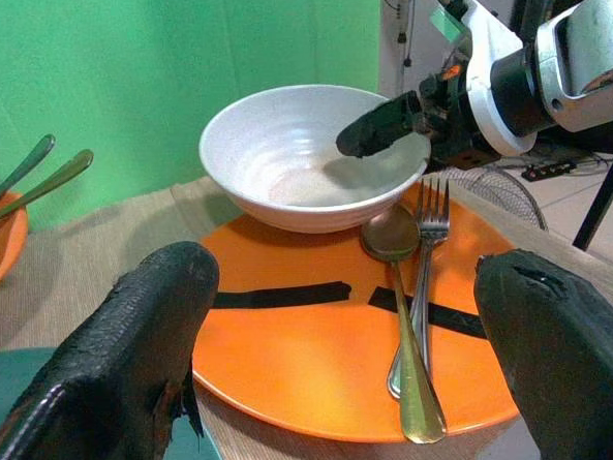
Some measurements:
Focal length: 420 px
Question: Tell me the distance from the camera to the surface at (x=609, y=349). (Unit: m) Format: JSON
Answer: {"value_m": 0.063}

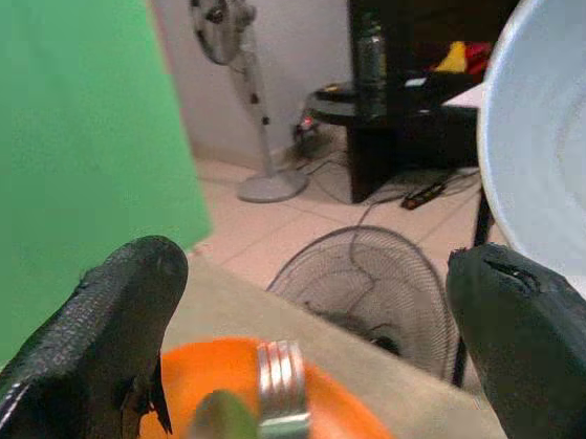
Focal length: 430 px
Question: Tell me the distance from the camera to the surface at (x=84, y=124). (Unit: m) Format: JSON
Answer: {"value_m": 0.288}

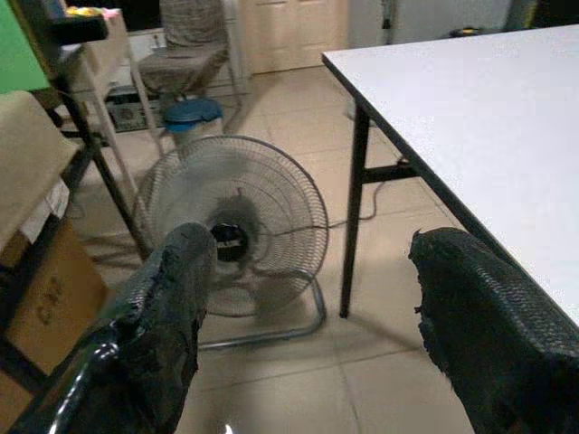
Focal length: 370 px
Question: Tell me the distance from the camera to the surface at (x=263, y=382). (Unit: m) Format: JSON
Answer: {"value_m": 0.866}

